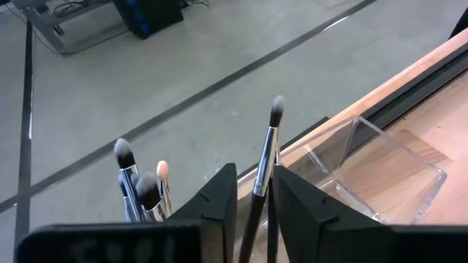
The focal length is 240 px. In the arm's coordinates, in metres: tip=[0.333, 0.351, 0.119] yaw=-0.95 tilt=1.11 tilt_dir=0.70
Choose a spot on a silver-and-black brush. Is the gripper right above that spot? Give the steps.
Silver-and-black brush: at (147, 185)
Spot straight below the gripper: (270, 243)
Error right in the image ≈ -0.046 m
Error up in the image ≈ -0.010 m (as if seen from straight overhead; perspective puts the point's pixel above the landing spot)
Image right, in the arm's axes = (cos(yaw), sin(yaw)) = (cos(-0.95), sin(-0.95)) = (0.582, -0.813)
Image up, in the arm's axes = (-sin(yaw), cos(yaw)) = (0.813, 0.582)
Move = error right × image right + error up × image up = -0.046 × (0.582, -0.813) + (-0.010) × (0.813, 0.582) = (-0.035, 0.032) m
Target = tip + move = (0.333, 0.351) + (-0.035, 0.032) = (0.298, 0.383) m
Length of the move = √((-0.035)² + 0.032²) = 0.047 m
Lined up (within 0.02 m)? 0.047 ≥ 0.02, so no
